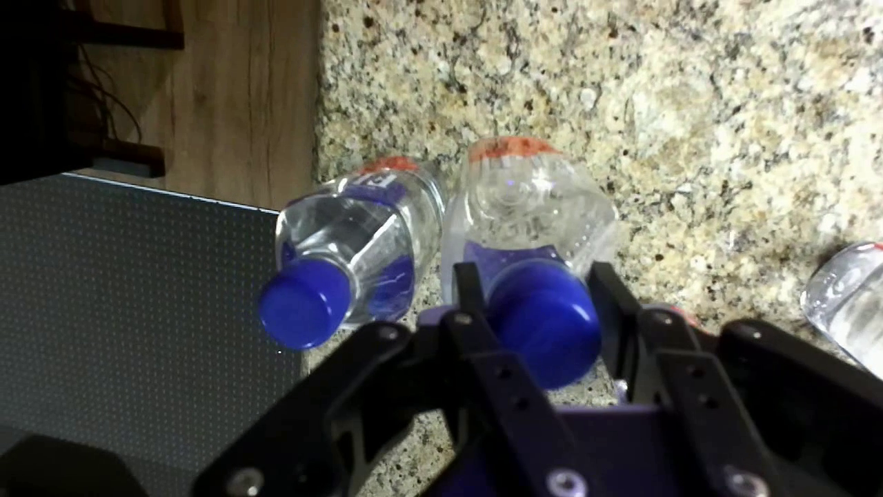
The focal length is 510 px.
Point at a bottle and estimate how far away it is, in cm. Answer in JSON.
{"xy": [532, 215], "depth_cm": 16.4}
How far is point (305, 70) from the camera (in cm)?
119.5
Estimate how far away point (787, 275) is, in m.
0.327
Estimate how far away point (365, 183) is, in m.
0.240
